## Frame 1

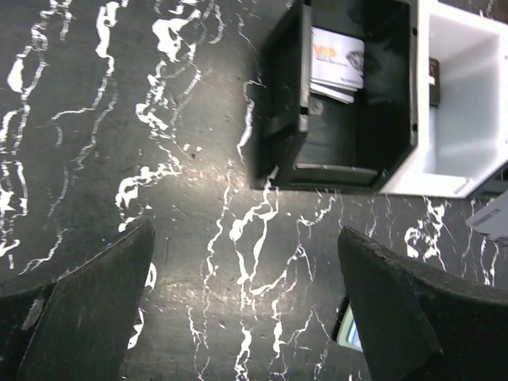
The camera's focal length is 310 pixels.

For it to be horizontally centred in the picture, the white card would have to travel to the left.
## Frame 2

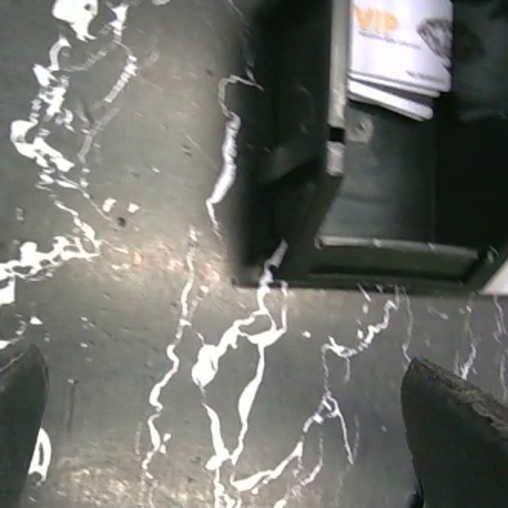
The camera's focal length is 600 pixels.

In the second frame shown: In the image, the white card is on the right.
